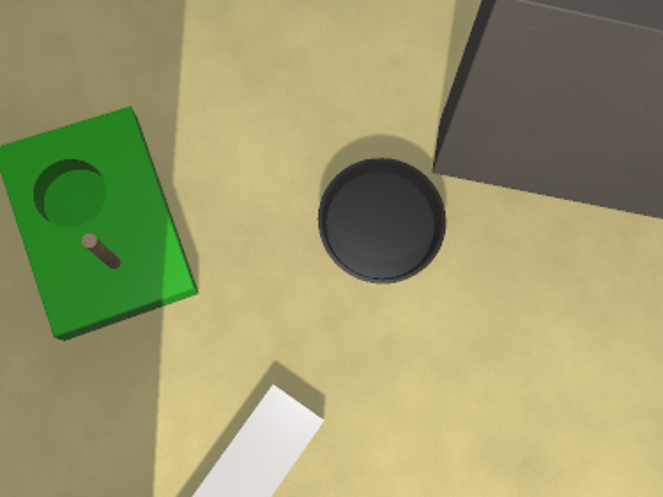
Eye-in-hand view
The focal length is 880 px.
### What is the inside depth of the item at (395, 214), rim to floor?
~10 millimetres

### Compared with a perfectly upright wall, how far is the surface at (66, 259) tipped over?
~90 degrees

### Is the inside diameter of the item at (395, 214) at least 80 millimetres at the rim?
No

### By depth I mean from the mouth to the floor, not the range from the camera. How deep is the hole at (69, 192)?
~16 millimetres

